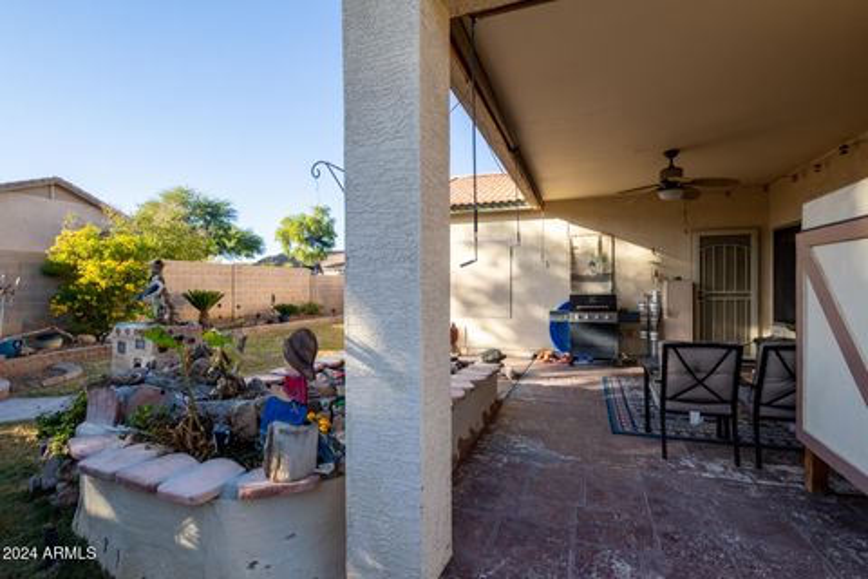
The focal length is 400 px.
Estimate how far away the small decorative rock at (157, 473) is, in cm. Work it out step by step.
Endpoints: (127, 483), (195, 459)
Physical size ≈ 33.5 cm
Apparent size = √((195 - 127)² + (483 - 459)²) = 72 px
Distance from the camera = focal length · physical size / apparent size = 400 · 33.5 / 72 = 186.1 cm
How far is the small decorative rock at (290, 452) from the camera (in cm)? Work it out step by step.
Endpoints: (279, 421), (279, 483)
Physical size ≈ 26.8 cm
Apparent size = 483 - 421 = 62 px
Distance from the camera = focal length · physical size / apparent size = 400 · 26.8 / 62 = 172.9 cm
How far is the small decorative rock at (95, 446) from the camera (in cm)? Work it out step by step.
Endpoints: (69, 454), (117, 435)
Physical size ≈ 28.6 cm
Apparent size = √((117 - 69)² + (454 - 435)²) = 52 px
Distance from the camera = focal length · physical size / apparent size = 400 · 28.6 / 52 = 220.0 cm
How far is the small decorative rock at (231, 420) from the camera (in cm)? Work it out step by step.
Endpoints: (198, 402), (264, 399)
Physical size ≈ 39.0 cm
Apparent size = √((264 - 198)² + (402 - 399)²) = 66 px
Distance from the camera = focal length · physical size / apparent size = 400 · 39.0 / 66 = 236.4 cm
